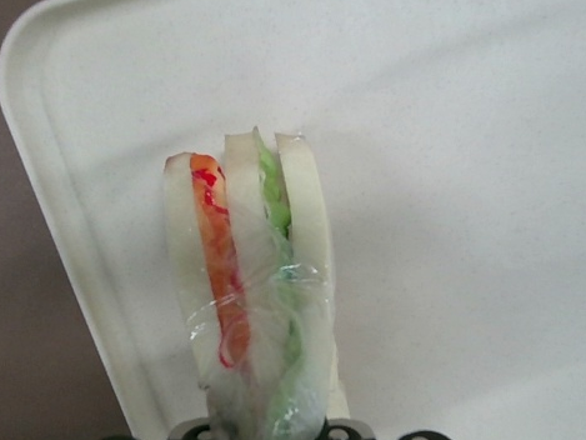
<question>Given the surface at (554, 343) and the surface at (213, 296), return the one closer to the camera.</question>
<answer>the surface at (213, 296)</answer>
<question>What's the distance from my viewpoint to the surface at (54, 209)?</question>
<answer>20.5 cm</answer>
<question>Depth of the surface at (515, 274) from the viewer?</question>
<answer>20.2 cm</answer>
